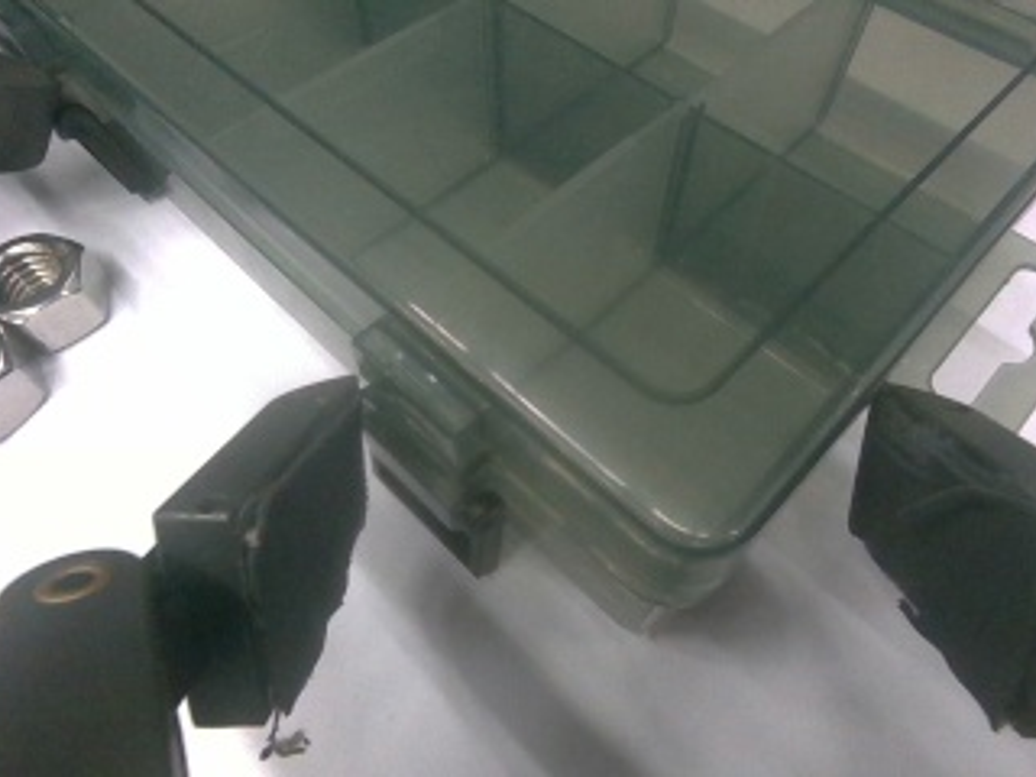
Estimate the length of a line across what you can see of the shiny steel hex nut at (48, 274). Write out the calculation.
Actual size ≈ 2.0 cm
Endpoints: (21, 332), (64, 241)
Size in the image = √((64 - 21)² + (332 - 241)²) = 101 px
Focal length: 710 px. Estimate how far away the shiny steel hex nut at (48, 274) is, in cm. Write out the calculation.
Depth = focal length × actual size / size in the image = 710 × 2.0 / 101 = 14.1 cm
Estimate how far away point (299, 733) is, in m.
0.10
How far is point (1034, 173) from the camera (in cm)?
11.1
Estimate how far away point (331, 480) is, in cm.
7.8
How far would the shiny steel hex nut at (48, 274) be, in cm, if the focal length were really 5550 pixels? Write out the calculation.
Depth = focal length × actual size / size in the image = 5550 × 2.0 / 101 = 109.9 cm
